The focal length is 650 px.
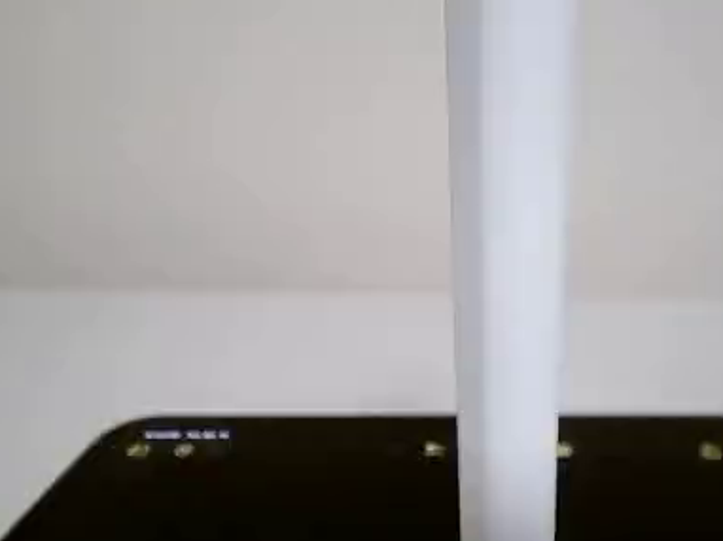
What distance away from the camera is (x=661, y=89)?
0.30 m

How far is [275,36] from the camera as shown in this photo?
31.3 centimetres

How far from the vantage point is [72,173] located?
0.34 m

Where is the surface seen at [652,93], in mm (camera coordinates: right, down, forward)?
(127, -76, 296)

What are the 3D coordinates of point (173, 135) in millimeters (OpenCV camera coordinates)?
(-88, -62, 327)

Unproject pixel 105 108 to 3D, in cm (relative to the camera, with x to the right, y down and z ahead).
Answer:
(-11.9, -7.4, 33.0)

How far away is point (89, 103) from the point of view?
0.33 m

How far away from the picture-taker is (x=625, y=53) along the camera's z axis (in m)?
0.30

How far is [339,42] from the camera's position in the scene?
0.31m

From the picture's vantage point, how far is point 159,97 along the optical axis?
1.067ft

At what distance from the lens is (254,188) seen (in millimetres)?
325

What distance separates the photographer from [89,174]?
0.34 meters

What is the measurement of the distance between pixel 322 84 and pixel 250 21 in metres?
0.04

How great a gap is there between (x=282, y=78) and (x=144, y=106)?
6.7 cm
